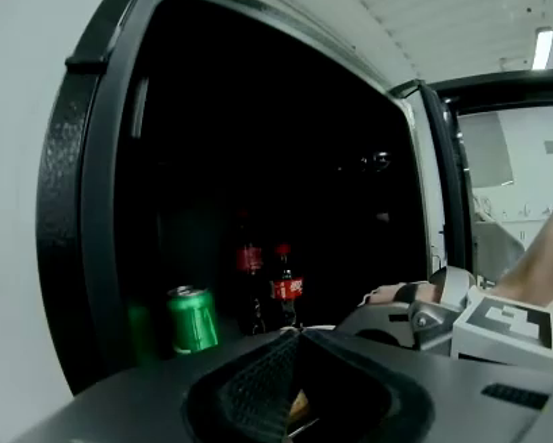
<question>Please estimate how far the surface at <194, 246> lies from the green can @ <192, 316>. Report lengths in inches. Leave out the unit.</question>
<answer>7.0</answer>
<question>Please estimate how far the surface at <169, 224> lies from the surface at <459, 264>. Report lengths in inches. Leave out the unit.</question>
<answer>18.6</answer>
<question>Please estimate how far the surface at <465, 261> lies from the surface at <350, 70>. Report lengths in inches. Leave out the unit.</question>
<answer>10.8</answer>
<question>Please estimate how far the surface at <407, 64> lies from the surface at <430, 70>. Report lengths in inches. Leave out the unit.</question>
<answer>19.8</answer>
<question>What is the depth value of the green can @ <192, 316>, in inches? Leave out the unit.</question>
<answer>9.5</answer>
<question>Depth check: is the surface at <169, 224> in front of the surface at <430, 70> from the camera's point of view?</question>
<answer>yes</answer>
